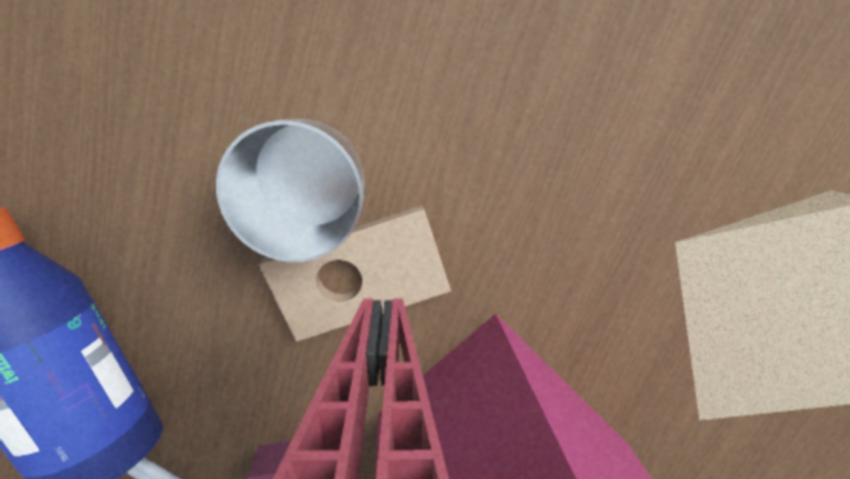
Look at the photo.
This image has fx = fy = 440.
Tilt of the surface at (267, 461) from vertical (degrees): 0
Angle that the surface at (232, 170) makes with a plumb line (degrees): 1
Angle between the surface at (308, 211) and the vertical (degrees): 90
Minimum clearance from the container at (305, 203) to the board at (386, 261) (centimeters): 0.6
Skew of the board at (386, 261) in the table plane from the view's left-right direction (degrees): 18
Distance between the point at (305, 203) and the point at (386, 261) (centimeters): 4.2
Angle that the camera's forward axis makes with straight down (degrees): 19
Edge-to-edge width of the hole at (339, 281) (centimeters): 2.0
